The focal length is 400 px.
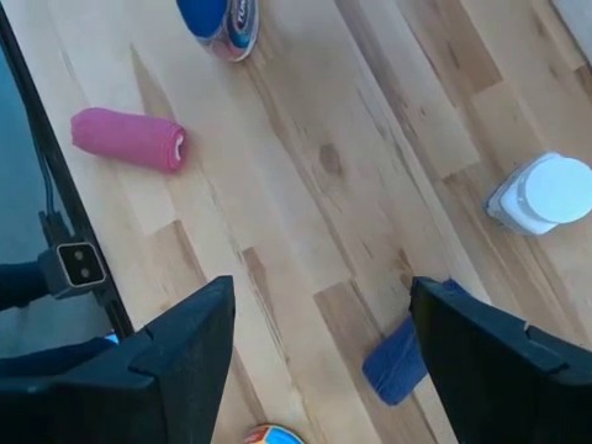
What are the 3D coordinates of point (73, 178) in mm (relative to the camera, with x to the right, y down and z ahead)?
(-237, -46, 418)

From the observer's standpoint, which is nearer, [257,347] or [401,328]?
[401,328]

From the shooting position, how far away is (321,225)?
0.36m

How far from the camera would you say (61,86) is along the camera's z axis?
0.42m

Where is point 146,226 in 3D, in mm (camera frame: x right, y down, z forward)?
(-150, 4, 397)

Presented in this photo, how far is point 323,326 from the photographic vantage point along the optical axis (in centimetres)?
35.3

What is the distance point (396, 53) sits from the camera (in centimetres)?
34.4

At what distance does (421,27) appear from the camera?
1.113 feet

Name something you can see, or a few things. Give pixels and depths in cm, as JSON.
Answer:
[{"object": "white-capped bottle", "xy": [546, 195], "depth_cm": 24.2}, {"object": "blue roll", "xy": [394, 361], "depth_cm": 30.6}]

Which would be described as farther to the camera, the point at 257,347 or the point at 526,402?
the point at 257,347

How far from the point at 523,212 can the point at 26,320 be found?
1.70 metres

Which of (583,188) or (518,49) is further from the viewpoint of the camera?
(518,49)

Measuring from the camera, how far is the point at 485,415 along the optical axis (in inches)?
2.88

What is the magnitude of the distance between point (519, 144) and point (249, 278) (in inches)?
9.99

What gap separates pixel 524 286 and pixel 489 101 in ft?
0.50

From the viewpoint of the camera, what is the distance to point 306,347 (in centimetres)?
35.7

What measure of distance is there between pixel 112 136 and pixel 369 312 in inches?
11.23

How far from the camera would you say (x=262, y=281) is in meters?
0.37
